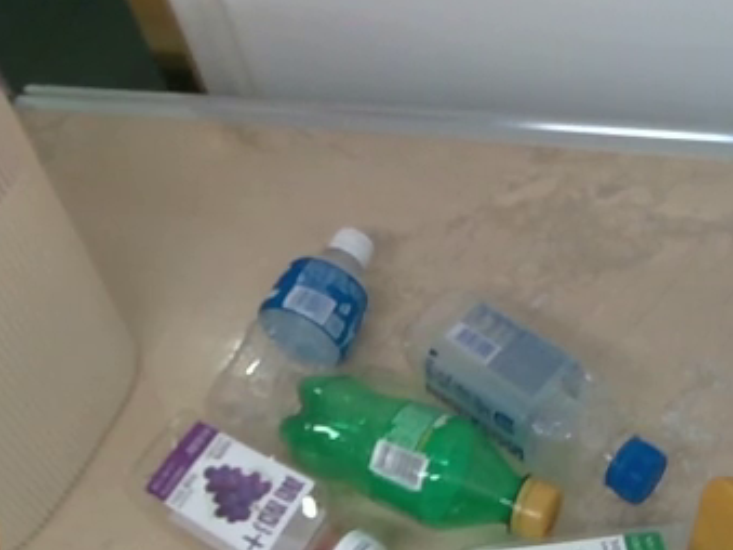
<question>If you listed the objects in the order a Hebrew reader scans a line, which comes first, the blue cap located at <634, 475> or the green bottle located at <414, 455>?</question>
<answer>The blue cap</answer>
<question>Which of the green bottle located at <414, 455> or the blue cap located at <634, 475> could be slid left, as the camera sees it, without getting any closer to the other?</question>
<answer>The green bottle</answer>
